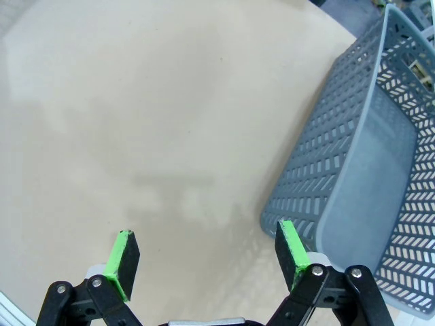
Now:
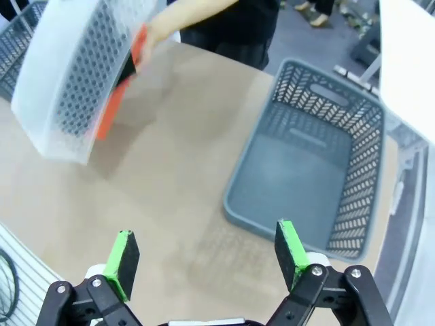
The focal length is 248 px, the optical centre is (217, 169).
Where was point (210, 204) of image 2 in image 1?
[238, 199]
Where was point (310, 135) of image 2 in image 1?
[380, 117]
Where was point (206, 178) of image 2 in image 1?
[236, 153]
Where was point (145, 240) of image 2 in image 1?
hidden
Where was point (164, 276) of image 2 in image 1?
[150, 308]
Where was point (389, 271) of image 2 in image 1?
hidden
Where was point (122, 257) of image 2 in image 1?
on the gripper
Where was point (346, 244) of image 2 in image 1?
[410, 283]
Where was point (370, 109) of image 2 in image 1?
out of view
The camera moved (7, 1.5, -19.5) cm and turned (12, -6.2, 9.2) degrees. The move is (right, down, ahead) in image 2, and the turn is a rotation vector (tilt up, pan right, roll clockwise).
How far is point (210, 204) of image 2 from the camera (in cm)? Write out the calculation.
Same point in image 1: (238, 199)
Lens distortion: small
Without the rotation = (238, 199) rotated by (-12, 6.2, -9.2) degrees = (276, 248)
Disparity in x = 276 − 210 = 66 px
Pixels from centre = 276 − 217 = 59 px
Depth = (focal length × move right − pixels from centre × move ahead) ÷ disparity = (248 × 7 − 59 × (-19.5)) ÷ 66 = (1736 − (-1150.5)) ÷ 66 = 2886.5 ÷ 66 = 43.7 cm
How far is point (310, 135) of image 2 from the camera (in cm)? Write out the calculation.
Same point in image 1: (380, 117)
Lens distortion: too large to triangulate
Estimated depth ≈ 48.8 cm
